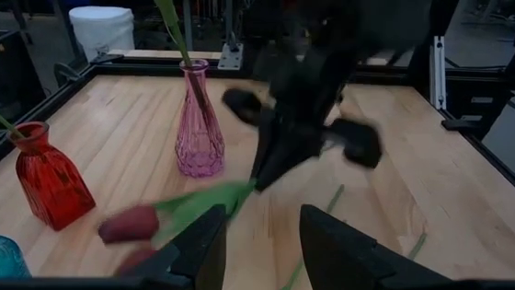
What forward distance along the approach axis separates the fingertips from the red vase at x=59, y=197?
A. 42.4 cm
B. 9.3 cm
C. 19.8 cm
C
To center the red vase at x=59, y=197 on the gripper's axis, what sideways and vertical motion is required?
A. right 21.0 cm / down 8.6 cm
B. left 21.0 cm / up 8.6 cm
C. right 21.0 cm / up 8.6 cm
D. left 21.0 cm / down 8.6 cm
D
